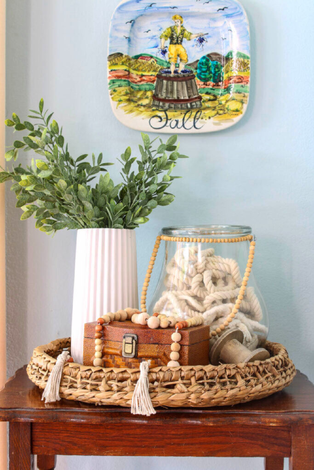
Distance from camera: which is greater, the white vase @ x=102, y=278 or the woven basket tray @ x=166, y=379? the white vase
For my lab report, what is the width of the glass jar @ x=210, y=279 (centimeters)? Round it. 19 centimeters
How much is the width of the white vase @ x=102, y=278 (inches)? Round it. 4 inches
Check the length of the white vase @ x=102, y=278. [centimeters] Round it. 25 centimeters
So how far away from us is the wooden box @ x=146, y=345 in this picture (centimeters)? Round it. 96 centimeters
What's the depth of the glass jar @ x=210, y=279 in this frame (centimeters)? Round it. 105 centimeters
